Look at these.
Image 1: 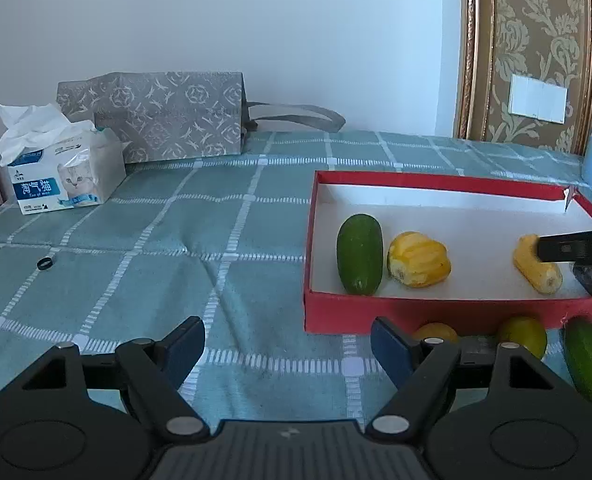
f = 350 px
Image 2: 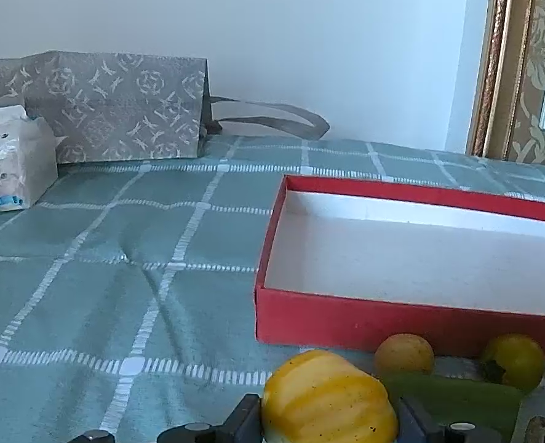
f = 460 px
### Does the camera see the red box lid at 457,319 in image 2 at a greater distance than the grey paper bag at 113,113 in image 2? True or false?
false

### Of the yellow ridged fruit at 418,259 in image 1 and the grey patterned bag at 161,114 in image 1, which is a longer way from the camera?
the grey patterned bag

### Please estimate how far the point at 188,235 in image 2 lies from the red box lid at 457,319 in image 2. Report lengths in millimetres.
214 mm

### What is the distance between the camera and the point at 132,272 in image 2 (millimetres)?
299 mm

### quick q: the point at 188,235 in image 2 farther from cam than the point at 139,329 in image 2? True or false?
true

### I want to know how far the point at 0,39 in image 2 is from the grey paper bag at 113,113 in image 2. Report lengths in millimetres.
499 mm

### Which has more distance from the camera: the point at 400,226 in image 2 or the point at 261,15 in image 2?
the point at 261,15 in image 2

